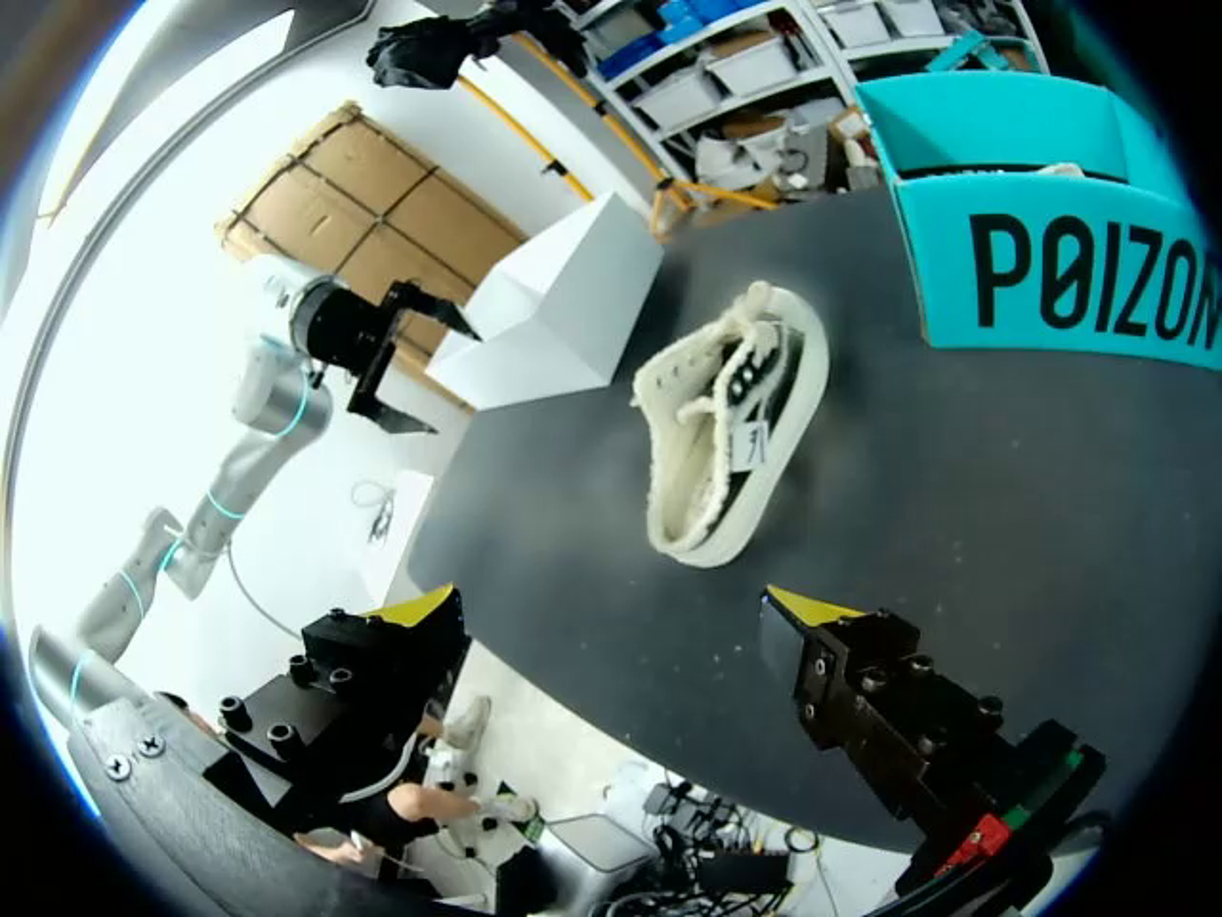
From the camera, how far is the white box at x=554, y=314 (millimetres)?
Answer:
461 millimetres
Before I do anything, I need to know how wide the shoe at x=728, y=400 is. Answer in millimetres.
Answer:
137 millimetres
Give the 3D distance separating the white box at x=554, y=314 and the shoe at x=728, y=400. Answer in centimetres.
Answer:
27.8 centimetres
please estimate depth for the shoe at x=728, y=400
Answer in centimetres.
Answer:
26.4 centimetres
